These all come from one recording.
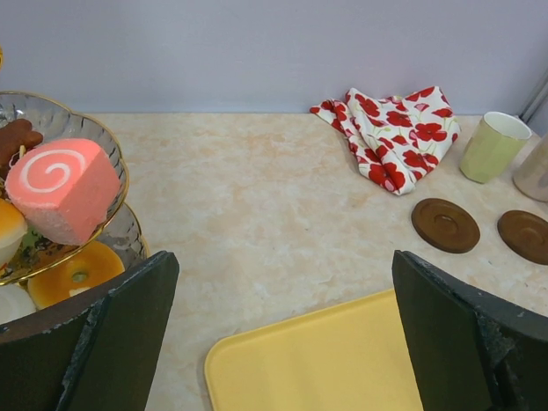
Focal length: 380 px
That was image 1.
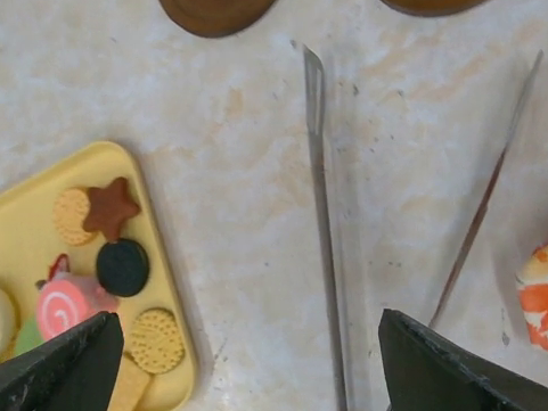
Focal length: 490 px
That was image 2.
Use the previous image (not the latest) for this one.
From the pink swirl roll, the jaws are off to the right as seen in the photo.
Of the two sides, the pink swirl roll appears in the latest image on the left.
